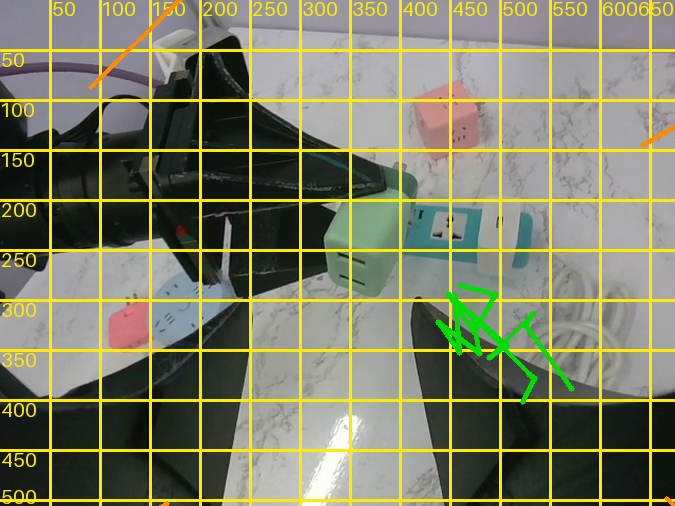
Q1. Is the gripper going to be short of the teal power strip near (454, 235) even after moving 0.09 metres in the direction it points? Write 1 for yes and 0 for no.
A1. 1

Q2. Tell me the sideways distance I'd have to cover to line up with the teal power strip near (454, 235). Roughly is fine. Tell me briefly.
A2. Measured left/right from the fingertips, the teal power strip near (454, 235) sits 0.13 metres right.

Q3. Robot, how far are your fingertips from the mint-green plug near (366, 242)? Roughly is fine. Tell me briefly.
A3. Measured at the fingertips, my distance to the mint-green plug near (366, 242) is 0.03 metres.

